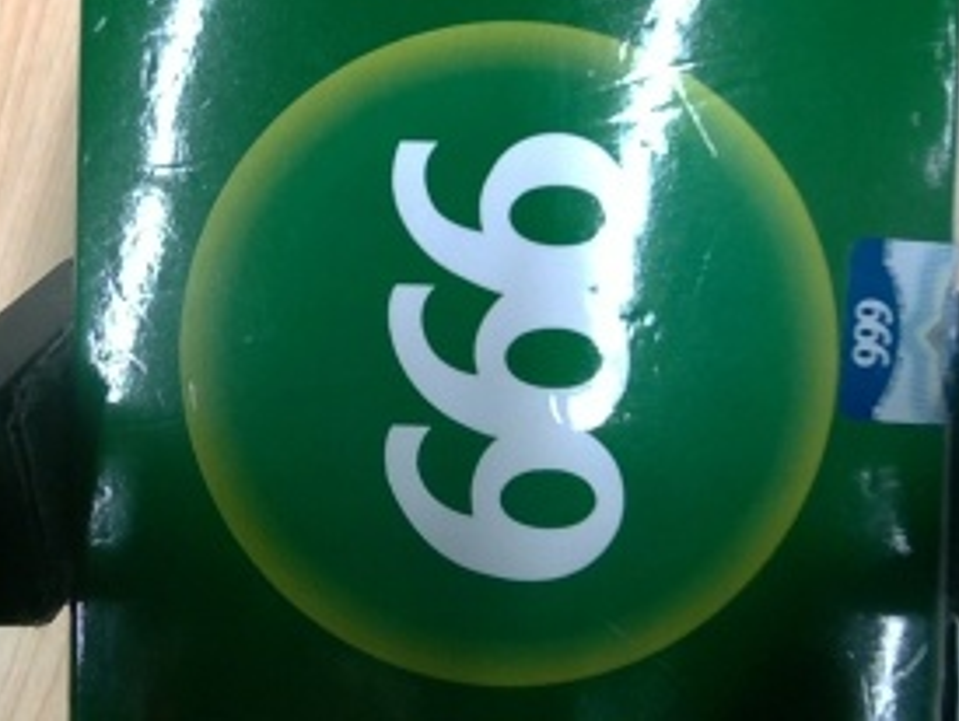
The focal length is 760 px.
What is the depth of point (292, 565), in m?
0.067
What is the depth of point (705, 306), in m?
0.064
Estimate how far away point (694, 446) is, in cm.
6.5
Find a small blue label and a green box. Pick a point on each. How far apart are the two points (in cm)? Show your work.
Small blue label: at (901, 271), depth ~ 6.4 cm
Green box: at (519, 131), depth ~ 6.4 cm
Gap across the image ~ 3.4 cm
Depth gap = 6.4 - 6.4 = 0.0 cm
Distance = sqrt(gap across the image**2 + depth gap**2) = sqrt(3.4**2 + 0.0**2) = 3.4 cm
